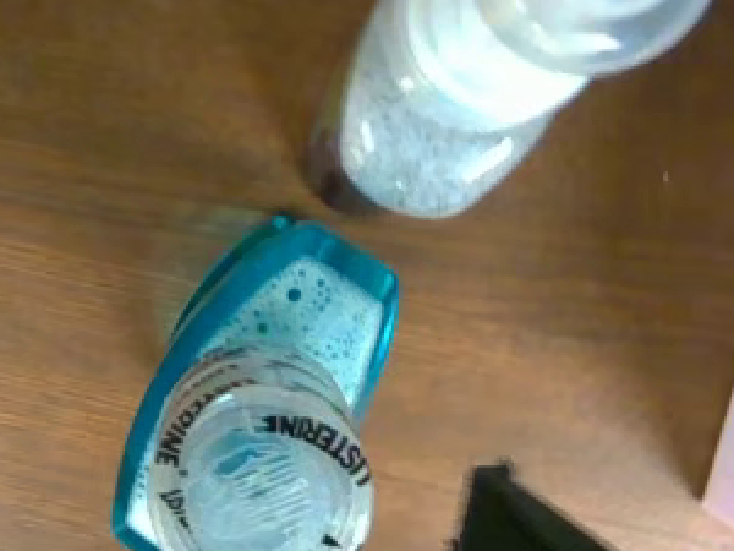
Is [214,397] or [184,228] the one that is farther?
[184,228]

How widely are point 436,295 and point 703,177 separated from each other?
0.099m

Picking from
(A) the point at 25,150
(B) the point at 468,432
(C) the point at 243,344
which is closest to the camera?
(C) the point at 243,344

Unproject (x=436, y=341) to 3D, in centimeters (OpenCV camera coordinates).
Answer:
(2.3, 2.3, 28.9)

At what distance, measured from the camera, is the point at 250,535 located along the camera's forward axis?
10.9 cm

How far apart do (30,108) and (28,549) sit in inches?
6.24

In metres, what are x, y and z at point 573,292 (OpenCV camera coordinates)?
(0.069, 0.005, 0.295)

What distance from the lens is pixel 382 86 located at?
17.5 cm

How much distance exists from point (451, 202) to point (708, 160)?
149 millimetres

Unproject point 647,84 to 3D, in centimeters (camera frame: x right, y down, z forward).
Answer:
(9.4, -6.6, 29.3)

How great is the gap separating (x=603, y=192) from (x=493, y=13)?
18.2 centimetres

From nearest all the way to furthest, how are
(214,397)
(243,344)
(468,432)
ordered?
(214,397), (243,344), (468,432)

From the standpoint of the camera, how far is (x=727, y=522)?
290 mm

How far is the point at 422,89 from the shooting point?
0.164 metres

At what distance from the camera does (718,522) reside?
0.310 m

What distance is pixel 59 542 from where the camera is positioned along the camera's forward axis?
27.5 centimetres

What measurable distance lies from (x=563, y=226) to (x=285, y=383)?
0.653ft

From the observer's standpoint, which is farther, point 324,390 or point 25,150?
point 25,150

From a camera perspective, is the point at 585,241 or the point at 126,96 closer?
the point at 126,96

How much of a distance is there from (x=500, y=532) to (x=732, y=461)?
9.24 inches

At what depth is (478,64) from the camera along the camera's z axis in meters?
0.155

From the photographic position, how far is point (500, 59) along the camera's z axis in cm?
15.3

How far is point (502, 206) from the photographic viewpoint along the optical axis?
0.289m
